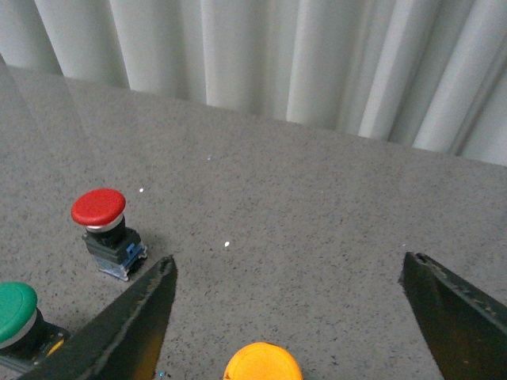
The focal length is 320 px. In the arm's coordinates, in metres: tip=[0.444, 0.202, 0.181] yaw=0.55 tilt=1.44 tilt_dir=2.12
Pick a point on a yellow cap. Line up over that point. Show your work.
Yellow cap: at (261, 363)
Spot straight below the gripper: (269, 376)
Error right in the picture ≈ -0.004 m
Error up in the picture ≈ 0.006 m
Picture right, in the arm's axes = (cos(yaw), sin(yaw)) = (cos(0.55), sin(0.55)) = (0.853, 0.523)
Picture up, in the arm's axes = (-sin(yaw), cos(yaw)) = (-0.523, 0.853)
Move = error right * picture right + error up * picture up = -0.004 * (0.853, 0.523) + 0.006 * (-0.523, 0.853) = (-0.007, 0.003) m
Goal = tip + move = (0.444, 0.202) + (-0.007, 0.003) = (0.437, 0.205) m
Distance to move = sqrt((-0.007)^2 + 0.003^2) = 0.008 m
Lined up before moving (within 0.02 m)? 0.008 < 0.02, so yes
